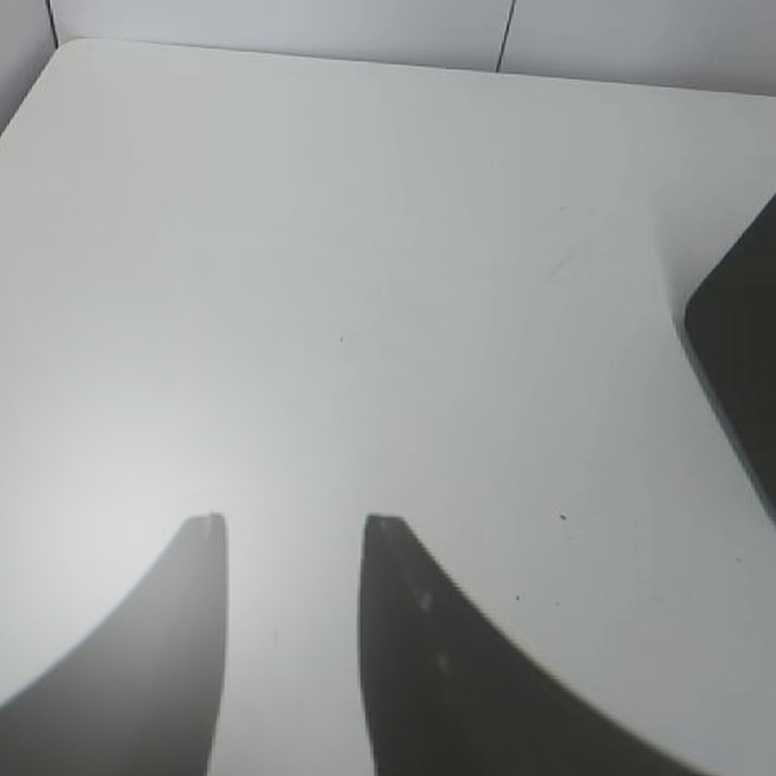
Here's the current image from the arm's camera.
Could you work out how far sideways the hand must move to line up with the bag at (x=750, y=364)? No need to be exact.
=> Right: 222mm
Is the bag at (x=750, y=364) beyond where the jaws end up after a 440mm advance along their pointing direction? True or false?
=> False
